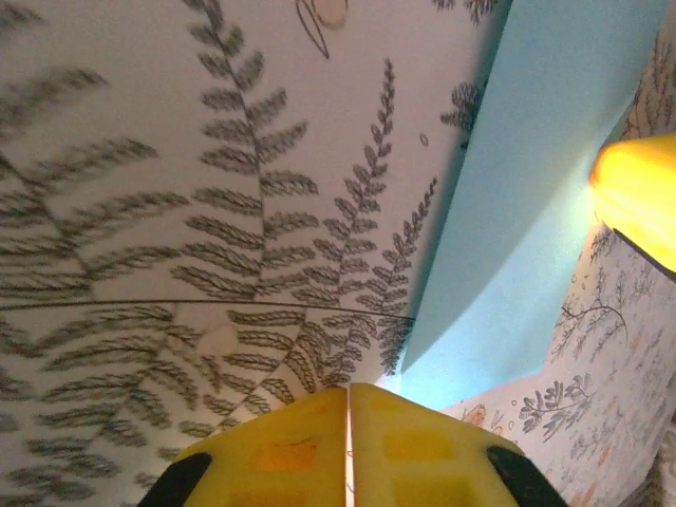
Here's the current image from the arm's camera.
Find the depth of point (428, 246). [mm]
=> About 99 millimeters from the camera.
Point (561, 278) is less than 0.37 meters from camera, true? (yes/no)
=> Yes.
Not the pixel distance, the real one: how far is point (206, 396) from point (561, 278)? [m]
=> Around 0.139 meters.
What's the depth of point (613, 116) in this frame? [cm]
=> 14.5 centimeters or so.
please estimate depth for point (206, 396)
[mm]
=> About 71 millimeters from the camera.
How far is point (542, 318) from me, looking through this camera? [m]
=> Depth: 0.156 meters.
